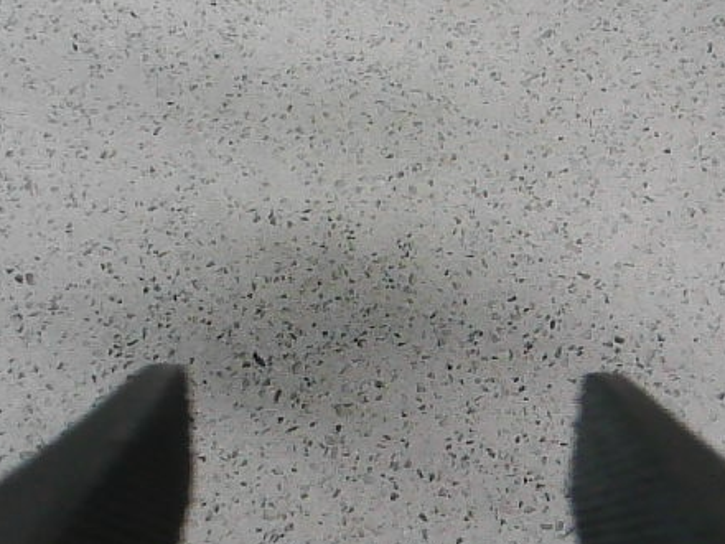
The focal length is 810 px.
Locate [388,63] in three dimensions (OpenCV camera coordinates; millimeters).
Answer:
(10, -80, 306)

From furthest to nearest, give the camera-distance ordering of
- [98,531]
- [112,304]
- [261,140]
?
[261,140] → [112,304] → [98,531]

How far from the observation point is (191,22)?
31.3 centimetres

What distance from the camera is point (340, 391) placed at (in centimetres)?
26.3

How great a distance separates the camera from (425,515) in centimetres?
25.1

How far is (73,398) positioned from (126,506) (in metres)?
0.185

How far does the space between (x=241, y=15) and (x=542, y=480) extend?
0.203 metres

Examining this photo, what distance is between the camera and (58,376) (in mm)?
267

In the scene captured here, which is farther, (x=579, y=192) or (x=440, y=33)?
(x=440, y=33)

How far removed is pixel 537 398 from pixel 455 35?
142 millimetres

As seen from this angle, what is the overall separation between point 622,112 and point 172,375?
0.236m

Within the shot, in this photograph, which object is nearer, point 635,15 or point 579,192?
point 579,192

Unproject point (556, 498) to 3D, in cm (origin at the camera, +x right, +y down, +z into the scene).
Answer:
(5.9, 6.9, 25.1)

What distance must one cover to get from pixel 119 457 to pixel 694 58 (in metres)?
0.284

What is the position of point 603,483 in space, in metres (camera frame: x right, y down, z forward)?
(0.031, 0.027, 0.105)

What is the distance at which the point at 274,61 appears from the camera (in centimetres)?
30.7

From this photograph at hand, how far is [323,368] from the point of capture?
266 mm

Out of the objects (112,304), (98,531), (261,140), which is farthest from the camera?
(261,140)

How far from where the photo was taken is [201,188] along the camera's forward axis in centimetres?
28.9

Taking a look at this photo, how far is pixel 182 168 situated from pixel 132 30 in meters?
0.064

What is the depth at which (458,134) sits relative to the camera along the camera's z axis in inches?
11.63

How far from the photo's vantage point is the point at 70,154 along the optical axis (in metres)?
0.294
